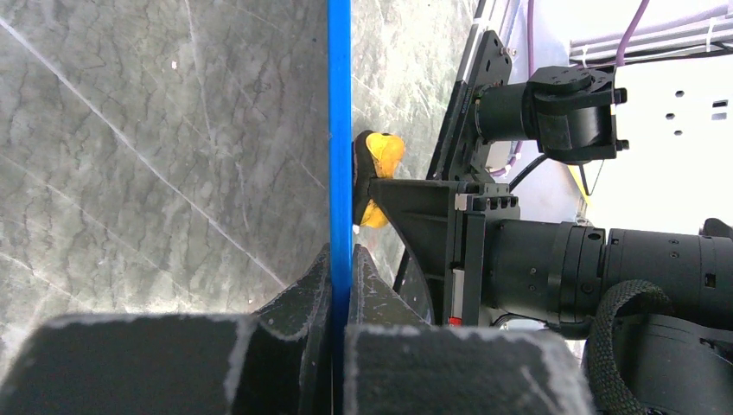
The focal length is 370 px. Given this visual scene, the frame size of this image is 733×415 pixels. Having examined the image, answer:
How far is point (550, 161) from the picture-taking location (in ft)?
2.078

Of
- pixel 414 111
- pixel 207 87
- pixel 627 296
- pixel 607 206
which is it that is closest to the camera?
pixel 627 296

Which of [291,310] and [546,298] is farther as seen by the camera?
[546,298]

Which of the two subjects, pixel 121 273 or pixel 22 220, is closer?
pixel 22 220

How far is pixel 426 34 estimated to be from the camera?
371mm

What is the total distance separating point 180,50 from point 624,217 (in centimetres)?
93.4

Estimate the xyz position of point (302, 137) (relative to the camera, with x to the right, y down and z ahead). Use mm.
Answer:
(-47, -54, 279)

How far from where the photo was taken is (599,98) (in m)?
0.318

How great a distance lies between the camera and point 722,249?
0.532ft

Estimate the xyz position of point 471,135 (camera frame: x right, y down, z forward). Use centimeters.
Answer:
(12.1, -8.5, 42.6)

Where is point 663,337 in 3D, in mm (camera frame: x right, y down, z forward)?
(115, 49, 142)

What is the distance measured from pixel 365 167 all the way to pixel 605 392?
0.195 meters

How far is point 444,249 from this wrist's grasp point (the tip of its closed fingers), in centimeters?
11.1

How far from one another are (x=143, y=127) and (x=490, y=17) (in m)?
0.415

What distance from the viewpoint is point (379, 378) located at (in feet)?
0.102

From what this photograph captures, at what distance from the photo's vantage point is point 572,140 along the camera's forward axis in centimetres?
34.5

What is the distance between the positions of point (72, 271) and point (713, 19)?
0.808m

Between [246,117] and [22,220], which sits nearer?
[22,220]

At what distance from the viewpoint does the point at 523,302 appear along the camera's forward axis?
8.04 inches

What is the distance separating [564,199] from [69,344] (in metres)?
0.790

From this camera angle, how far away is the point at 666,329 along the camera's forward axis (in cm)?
14.4

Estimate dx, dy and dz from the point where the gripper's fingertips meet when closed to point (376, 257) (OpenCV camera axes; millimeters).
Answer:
(16, 27, 200)

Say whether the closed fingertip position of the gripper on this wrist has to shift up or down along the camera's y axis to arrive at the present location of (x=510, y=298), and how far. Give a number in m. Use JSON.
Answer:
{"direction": "down", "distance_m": 0.032}

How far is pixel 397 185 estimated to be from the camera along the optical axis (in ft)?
0.872

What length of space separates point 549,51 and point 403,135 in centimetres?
38.4

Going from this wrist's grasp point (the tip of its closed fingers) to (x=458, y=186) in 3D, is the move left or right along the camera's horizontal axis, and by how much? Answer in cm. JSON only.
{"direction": "right", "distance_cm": 6.1}

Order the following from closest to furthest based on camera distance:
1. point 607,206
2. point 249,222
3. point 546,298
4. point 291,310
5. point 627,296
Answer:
point 291,310, point 627,296, point 546,298, point 249,222, point 607,206
